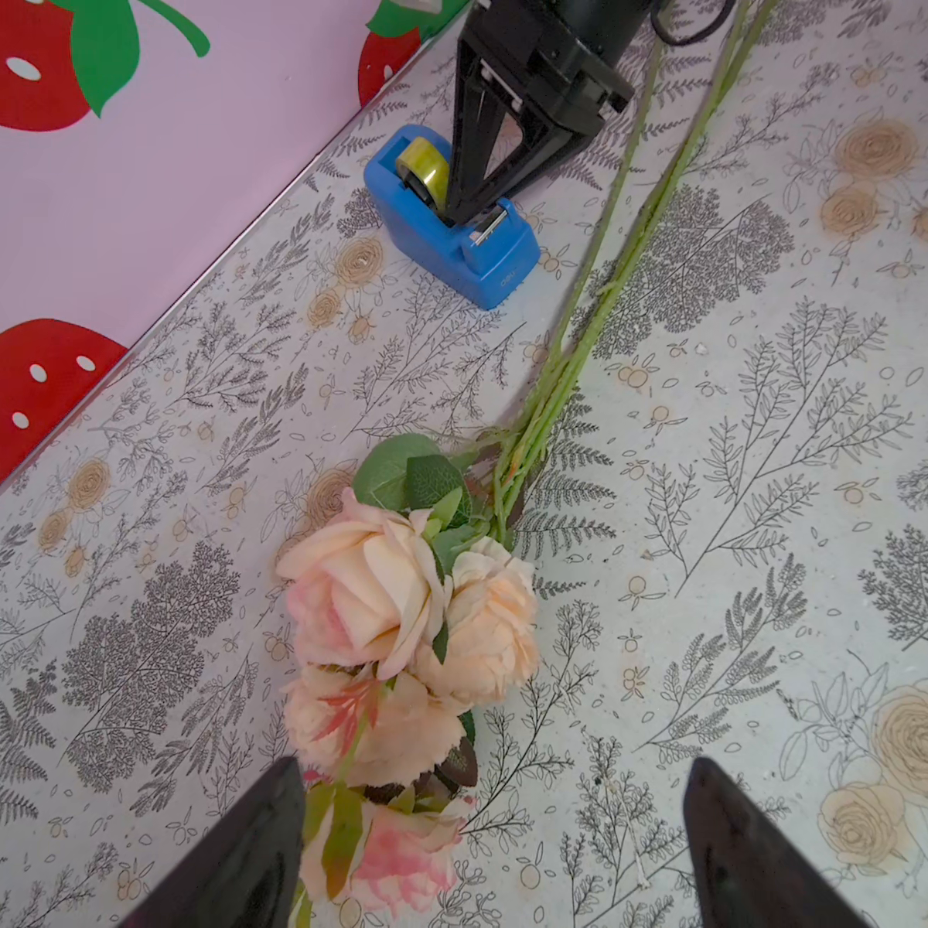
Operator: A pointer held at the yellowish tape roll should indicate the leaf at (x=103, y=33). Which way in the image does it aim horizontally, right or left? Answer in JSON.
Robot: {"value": "left"}
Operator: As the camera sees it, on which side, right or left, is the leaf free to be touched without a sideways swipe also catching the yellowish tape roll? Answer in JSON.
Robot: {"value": "left"}
